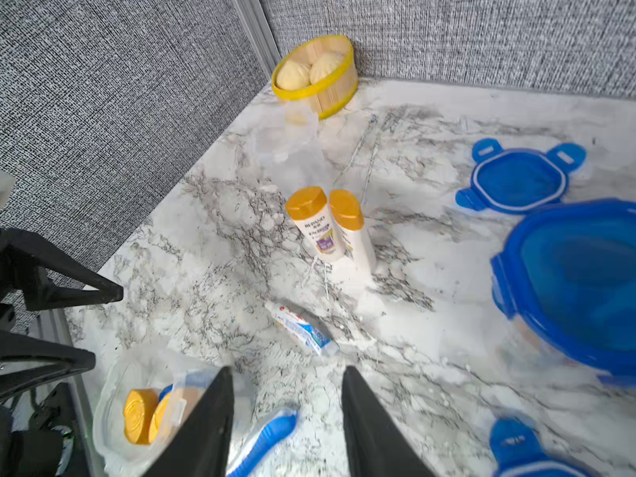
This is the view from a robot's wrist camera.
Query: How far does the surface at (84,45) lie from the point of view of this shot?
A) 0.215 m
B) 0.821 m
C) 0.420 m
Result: C)
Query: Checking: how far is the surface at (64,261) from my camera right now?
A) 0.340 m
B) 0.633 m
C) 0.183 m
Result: C)
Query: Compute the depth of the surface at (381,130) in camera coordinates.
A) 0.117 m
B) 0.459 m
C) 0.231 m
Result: B)
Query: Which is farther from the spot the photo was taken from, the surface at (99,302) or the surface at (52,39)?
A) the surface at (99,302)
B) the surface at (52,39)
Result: B)
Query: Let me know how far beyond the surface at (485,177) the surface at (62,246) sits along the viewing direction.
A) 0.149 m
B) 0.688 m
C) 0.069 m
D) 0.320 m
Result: A)
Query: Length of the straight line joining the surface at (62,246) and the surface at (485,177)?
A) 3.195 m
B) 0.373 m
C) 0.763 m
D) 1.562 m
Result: C)
